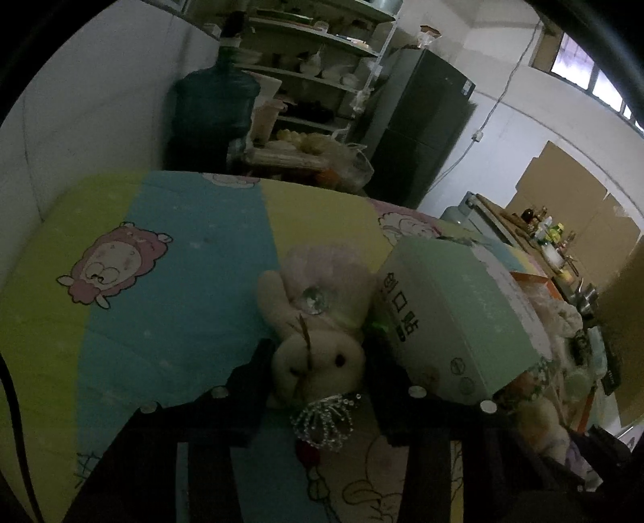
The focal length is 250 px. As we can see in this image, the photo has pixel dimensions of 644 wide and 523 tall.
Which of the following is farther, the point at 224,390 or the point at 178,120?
the point at 178,120

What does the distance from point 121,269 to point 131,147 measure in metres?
0.413

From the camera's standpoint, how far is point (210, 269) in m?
0.150

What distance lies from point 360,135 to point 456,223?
1.079 m

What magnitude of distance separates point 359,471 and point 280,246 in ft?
0.520

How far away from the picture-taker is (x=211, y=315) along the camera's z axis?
129 millimetres

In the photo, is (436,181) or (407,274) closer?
(407,274)

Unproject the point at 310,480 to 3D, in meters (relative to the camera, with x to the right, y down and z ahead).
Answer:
(-0.005, 0.093, 0.087)

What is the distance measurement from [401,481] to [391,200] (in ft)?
7.102

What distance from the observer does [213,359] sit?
4.48 inches

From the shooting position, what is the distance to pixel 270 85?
0.798 m

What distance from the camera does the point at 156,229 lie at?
15.6 centimetres

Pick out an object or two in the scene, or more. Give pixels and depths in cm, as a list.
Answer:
- cartoon bedsheet (161, 302): 12.2 cm
- cream plush rabbit (318, 354): 9.7 cm
- mint-green box (455, 314): 9.4 cm

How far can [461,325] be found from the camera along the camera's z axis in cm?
9.0

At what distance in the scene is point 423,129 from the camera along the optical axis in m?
1.500

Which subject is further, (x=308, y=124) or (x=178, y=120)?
(x=308, y=124)

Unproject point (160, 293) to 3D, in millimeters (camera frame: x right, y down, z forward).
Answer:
(-95, 8, 126)

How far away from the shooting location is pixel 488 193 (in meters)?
1.479
